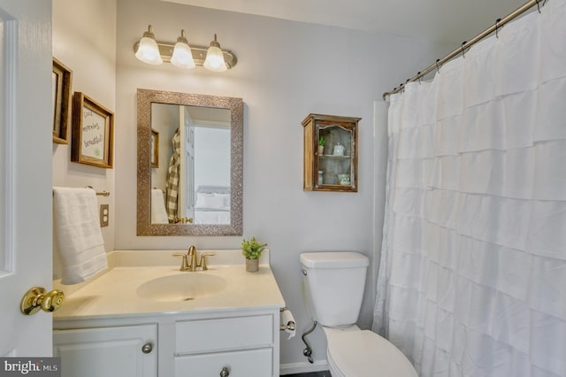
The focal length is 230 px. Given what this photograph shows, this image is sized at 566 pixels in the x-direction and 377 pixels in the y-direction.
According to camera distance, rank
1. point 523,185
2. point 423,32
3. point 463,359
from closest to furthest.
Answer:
point 523,185, point 463,359, point 423,32

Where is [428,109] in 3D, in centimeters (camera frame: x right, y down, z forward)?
(80, -43, 127)

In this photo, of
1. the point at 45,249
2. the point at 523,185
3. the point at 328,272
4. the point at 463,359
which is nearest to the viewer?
the point at 45,249

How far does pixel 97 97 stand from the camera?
124cm

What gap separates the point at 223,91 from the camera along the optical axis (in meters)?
1.50

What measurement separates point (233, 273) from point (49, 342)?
2.62 ft

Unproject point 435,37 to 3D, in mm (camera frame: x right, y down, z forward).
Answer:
(1127, -1114, 1718)

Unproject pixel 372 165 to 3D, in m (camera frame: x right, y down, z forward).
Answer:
(0.65, -0.16, 1.68)

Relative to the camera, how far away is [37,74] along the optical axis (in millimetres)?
613

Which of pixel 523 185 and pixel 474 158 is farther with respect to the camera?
pixel 474 158

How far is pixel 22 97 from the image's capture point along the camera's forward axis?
1.84 ft

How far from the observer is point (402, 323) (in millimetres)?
1365

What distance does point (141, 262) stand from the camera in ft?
4.63

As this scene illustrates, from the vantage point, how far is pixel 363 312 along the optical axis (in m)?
1.67

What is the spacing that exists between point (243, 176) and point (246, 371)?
1.01 metres

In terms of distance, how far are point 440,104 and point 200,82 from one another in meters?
1.38

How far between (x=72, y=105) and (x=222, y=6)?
1036 millimetres

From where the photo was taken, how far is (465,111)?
40.3 inches

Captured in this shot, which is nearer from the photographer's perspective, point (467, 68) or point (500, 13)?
point (467, 68)

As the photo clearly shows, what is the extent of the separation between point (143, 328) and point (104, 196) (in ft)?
2.60

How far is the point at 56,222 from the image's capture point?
0.90 m

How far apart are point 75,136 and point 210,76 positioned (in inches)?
31.5

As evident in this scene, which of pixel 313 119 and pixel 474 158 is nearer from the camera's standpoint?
pixel 474 158
